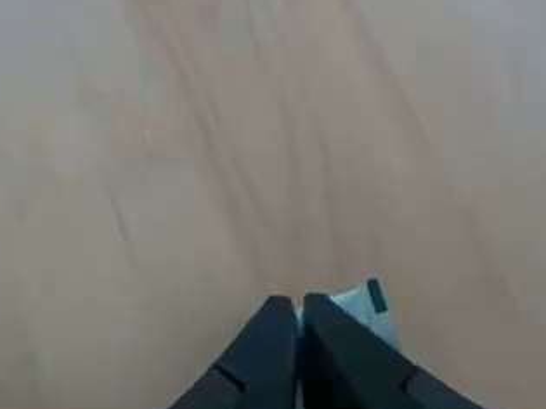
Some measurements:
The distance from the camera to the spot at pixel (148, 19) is 12.5 centimetres.
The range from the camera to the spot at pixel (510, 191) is 12.3 centimetres.
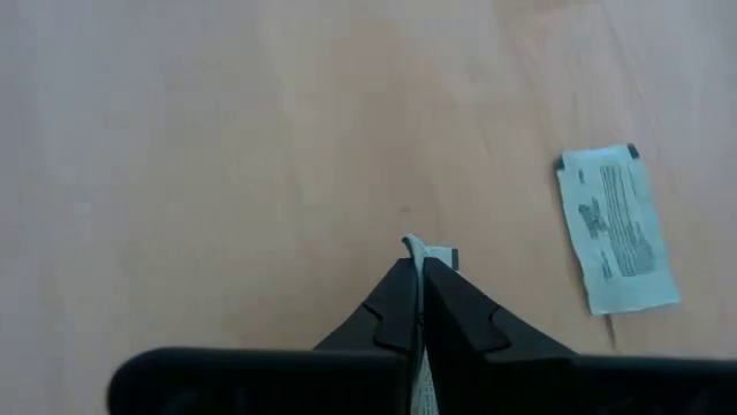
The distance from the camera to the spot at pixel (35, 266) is 13.4 centimetres.
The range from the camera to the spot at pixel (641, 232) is 14.3 centimetres.
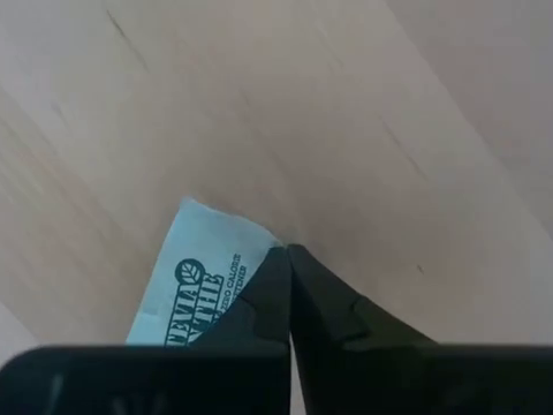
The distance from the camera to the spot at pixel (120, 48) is 7.6 centimetres.
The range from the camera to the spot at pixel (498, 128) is 8.6 centimetres.
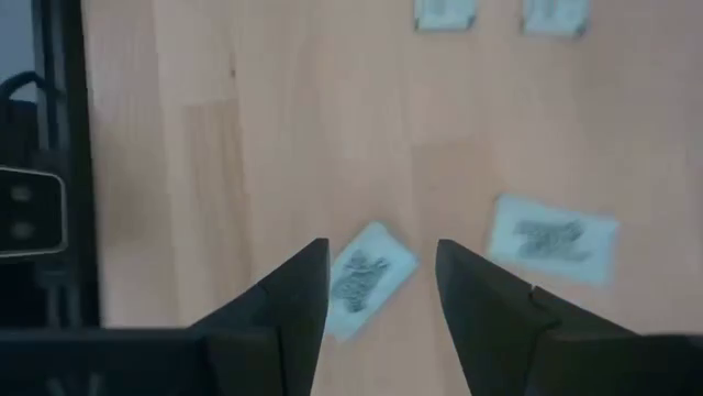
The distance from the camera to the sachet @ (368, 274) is 19.8 centimetres.
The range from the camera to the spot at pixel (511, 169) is 19.6 centimetres.
